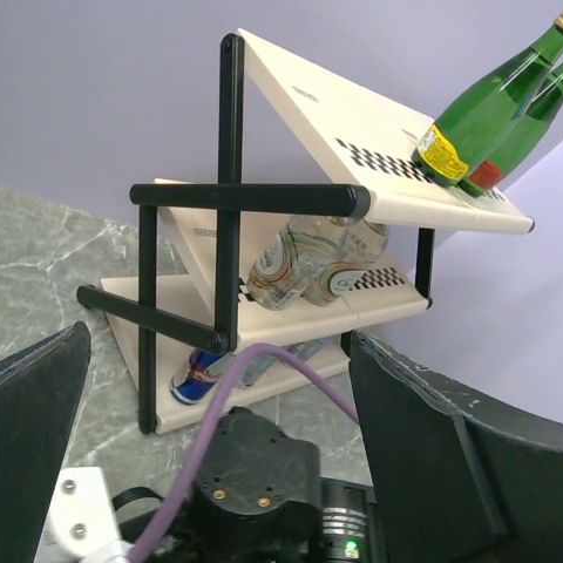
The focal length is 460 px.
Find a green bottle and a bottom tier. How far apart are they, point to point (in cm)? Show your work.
Green bottle: pixel (476, 122), depth ≈ 46.2 cm
Bottom tier: pixel (180, 298), depth ≈ 76.5 cm
Gap across the image ≈ 38.7 cm
Depth gap = 76.5 - 46.2 = 30.3 cm
Total distance = sqrt(gap across the image^2 + depth gap^2) = sqrt(38.7^2 + 30.3^2) = 49.2 cm
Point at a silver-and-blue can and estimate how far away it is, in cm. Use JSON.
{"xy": [192, 384], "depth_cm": 61.1}
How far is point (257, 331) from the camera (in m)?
0.50
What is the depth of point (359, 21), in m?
0.69
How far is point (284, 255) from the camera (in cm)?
49.9
